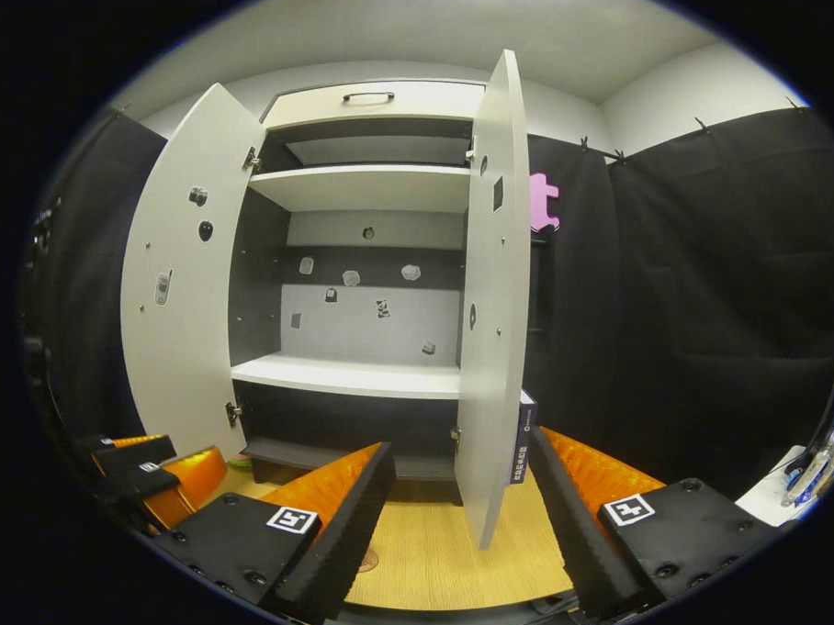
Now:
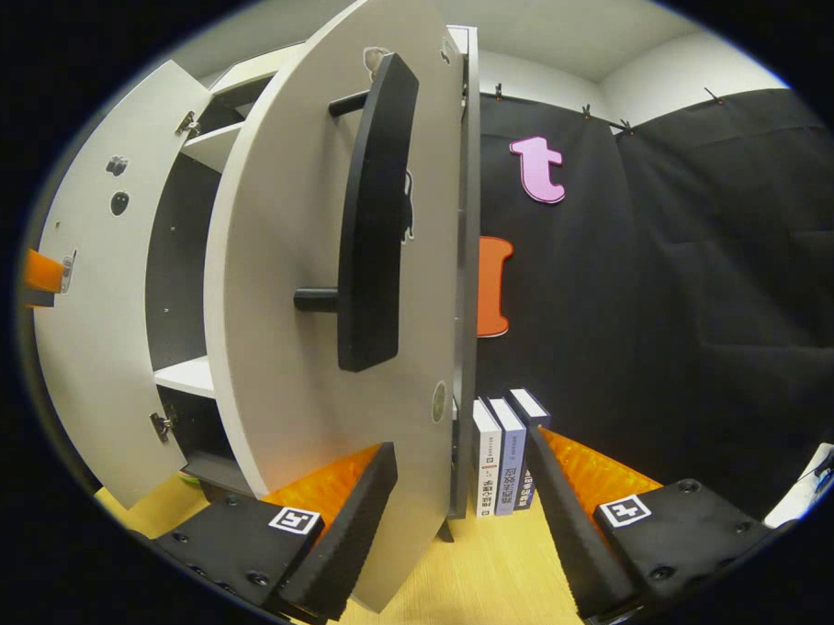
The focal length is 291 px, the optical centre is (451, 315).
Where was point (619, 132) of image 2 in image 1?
[613, 162]
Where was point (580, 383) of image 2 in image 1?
[569, 385]
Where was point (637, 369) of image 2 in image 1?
[619, 375]
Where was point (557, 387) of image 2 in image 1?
[545, 390]
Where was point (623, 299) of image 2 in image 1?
[607, 315]
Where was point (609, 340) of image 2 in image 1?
[594, 349]
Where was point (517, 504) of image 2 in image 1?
[512, 478]
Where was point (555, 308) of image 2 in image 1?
[547, 323]
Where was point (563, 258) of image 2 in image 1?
[556, 281]
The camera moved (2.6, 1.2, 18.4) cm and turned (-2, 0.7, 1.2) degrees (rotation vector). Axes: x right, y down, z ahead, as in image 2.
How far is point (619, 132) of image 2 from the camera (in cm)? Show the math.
Match in image 1: (613, 162)
Lens distortion: too large to triangulate
Depth ≈ 84.2 cm
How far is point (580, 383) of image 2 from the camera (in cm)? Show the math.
Match in image 1: (569, 385)
Lens distortion: too large to triangulate
Depth ≈ 83.1 cm
